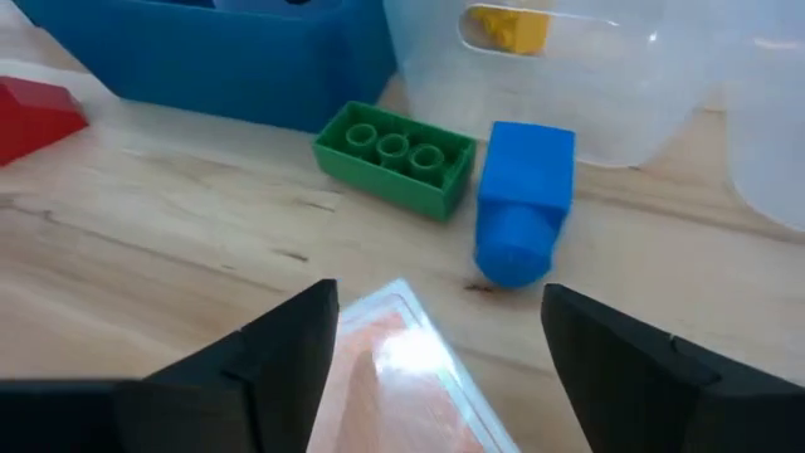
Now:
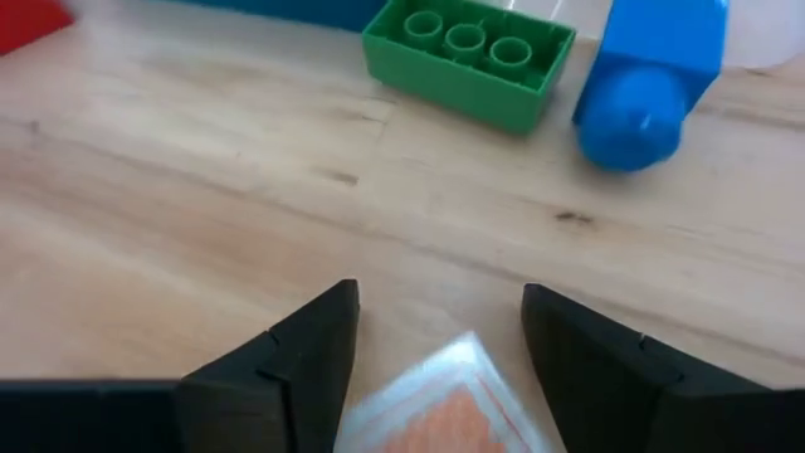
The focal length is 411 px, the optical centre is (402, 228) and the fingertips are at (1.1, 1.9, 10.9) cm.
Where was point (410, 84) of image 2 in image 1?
[353, 181]
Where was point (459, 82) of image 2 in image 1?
[388, 182]
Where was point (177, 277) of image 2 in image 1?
[156, 341]
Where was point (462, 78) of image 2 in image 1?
[389, 180]
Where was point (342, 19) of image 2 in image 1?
[301, 124]
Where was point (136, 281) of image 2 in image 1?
[121, 344]
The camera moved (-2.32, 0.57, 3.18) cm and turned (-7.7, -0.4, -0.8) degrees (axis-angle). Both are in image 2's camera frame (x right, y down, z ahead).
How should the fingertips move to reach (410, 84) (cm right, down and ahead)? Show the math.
In image 1: (353, 181)
Lens distortion: small
With the camera's turn undone = (353, 181) rotated by (7.7, 0.4, 0.8) degrees = (356, 123)
Shift in x = 356 − 410 = -54 px
Pixels from centre = 356 − 402 = -46 px
Depth = (focal length × move right − pixels from centre × move ahead) ÷ shift = (411 × (-2.32) − (-46) × 3.18) ÷ (-54) = (-953.52 − (-146.28)) ÷ (-54) = -807.24 ÷ (-54) = 14.9 cm
Right of the camera = (x − centre x) × depth ÷ focal length = (410 − 402) × 14.9 ÷ 411 = 0.3 cm
Down from the camera = (y − centre y) × depth ÷ focal length = (84 − 228) × 14.9 ÷ 411 = -5.2 cm
From the fingertips = (right, down, depth) − fingertips = (0.3, -5.2, 14.9) − (1.1, 1.9, 10.9) = (-0.8, -7.1, 4.0) cm
Between the fingers? no
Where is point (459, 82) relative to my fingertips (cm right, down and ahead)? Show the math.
In image 1: (388, 182)
Lens distortion: small
With the camera's turn undone = (388, 182) rotated by (7.7, 0.4, 0.8) degrees = (392, 125)
Shift in x = 392 − 459 = -67 px
Pixels from centre = 392 − 402 = -10 px
Depth = (focal length × move right − pixels from centre × move ahead) ÷ shift = (411 × (-2.32) − (-10) × 3.18) ÷ (-67) = (-953.52 − (-31.8)) ÷ (-67) = -921.72 ÷ (-67) = 13.8 cm
Right of the camera = (x − centre x) × depth ÷ focal length = (459 − 402) × 13.8 ÷ 411 = 1.9 cm
Down from the camera = (y − centre y) × depth ÷ focal length = (82 − 228) × 13.8 ÷ 411 = -4.9 cm
From the fingertips = (right, down, depth) − fingertips = (1.9, -4.9, 13.8) − (1.1, 1.9, 10.9) = (0.8, -6.8, 2.9) cm
Between the fingers? no
